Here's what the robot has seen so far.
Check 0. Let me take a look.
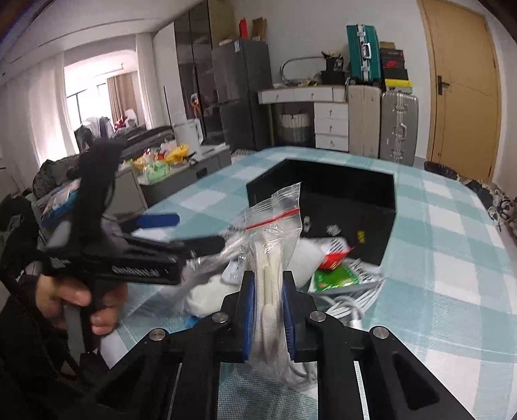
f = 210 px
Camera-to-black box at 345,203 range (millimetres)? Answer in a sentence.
It's roughly 196mm from the lens.
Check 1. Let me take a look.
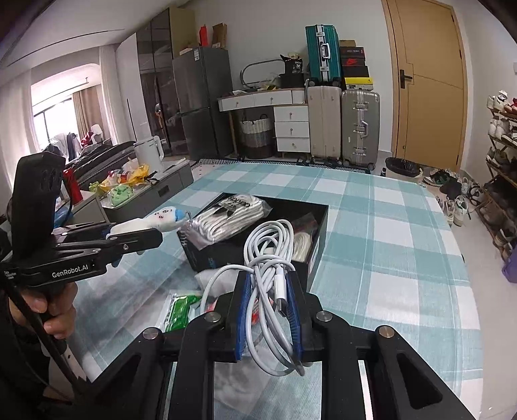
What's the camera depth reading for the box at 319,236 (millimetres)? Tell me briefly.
Around 231mm.
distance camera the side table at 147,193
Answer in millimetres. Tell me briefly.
Roughly 949mm.
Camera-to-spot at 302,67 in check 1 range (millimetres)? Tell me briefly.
Maybe 1628mm.
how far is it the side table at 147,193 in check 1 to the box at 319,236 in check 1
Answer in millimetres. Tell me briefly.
Approximately 974mm.
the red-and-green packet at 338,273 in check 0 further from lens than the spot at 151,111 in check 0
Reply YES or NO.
NO
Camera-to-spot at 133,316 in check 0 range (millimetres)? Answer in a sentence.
I'd estimate 176mm.
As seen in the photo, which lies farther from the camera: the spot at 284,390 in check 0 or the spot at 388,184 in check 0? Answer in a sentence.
The more distant is the spot at 388,184 in check 0.
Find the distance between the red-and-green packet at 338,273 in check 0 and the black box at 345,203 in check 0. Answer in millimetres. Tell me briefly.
Best guess: 72mm.
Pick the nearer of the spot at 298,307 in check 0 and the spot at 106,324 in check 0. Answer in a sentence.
The spot at 298,307 in check 0 is closer.
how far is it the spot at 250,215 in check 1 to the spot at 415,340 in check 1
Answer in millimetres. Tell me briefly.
Roughly 265mm.
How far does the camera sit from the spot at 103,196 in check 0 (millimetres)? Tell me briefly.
117mm, roughly.
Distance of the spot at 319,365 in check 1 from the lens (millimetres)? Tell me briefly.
Depth: 157mm.
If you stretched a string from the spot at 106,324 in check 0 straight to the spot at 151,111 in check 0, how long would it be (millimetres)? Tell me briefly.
Roughly 3772mm in a straight line.
